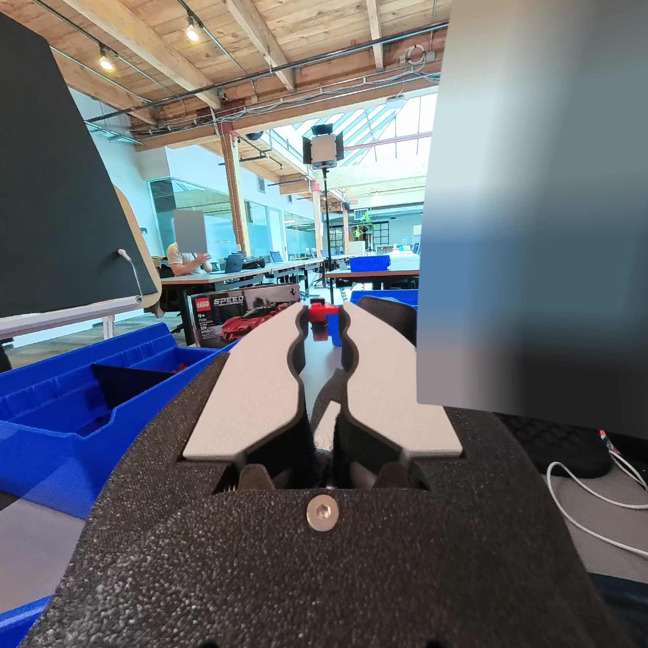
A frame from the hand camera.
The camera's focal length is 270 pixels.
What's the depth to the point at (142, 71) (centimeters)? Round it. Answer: 363 cm
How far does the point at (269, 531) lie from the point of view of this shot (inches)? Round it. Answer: 2 in
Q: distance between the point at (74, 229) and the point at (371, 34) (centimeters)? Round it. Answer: 458 cm
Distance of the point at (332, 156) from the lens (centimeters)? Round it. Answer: 215 cm
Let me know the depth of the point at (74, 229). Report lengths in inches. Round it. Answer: 16 in
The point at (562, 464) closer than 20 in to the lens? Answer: Yes
